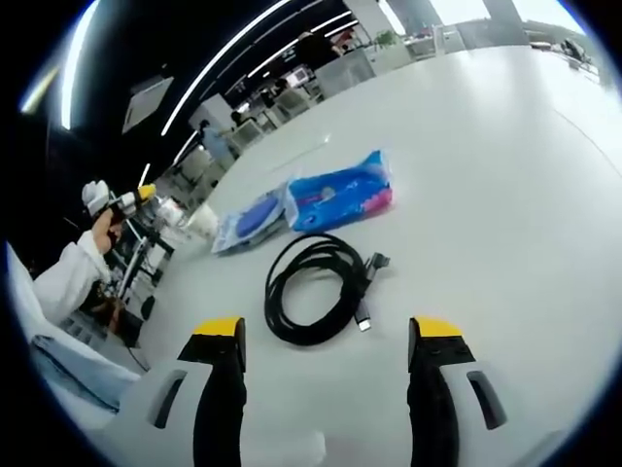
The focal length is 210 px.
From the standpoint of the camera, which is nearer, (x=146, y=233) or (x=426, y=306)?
(x=426, y=306)

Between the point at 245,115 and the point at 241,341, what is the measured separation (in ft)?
11.45

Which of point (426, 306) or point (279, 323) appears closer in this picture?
point (426, 306)

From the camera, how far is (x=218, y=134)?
3.16m

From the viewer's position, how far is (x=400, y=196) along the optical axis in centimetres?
20.5

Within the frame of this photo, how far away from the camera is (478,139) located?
0.18 m

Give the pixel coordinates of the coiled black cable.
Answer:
(316,285)

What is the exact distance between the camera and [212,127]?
313.8 centimetres

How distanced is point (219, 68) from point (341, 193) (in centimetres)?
525.9

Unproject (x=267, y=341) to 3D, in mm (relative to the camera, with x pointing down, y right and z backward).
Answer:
(113, -55, -179)

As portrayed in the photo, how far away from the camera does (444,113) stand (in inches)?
10.14

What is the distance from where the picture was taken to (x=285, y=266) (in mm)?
238

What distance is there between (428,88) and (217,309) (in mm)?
624

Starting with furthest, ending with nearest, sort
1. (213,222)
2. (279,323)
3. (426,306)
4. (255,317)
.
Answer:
(213,222), (255,317), (279,323), (426,306)

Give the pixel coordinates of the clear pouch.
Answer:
(251, 220)

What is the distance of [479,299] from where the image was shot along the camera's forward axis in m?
0.10

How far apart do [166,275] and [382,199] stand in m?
0.77

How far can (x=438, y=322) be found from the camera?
0.284 ft

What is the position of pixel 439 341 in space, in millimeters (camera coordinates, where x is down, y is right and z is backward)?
(51, 53, -72)
